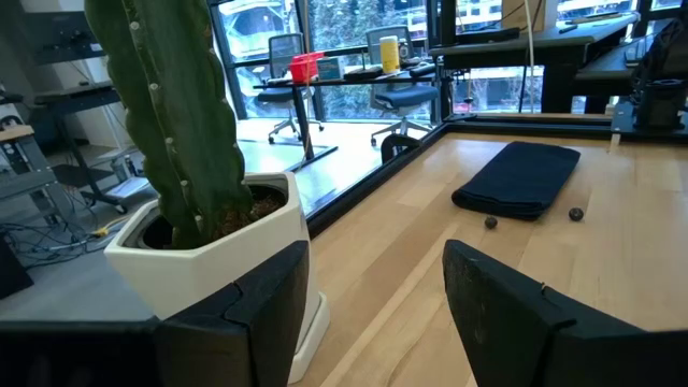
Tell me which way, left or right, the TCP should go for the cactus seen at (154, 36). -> left
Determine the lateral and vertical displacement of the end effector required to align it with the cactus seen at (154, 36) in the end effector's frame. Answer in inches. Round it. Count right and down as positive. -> -5, -3
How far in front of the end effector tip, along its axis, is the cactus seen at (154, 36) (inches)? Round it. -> 5
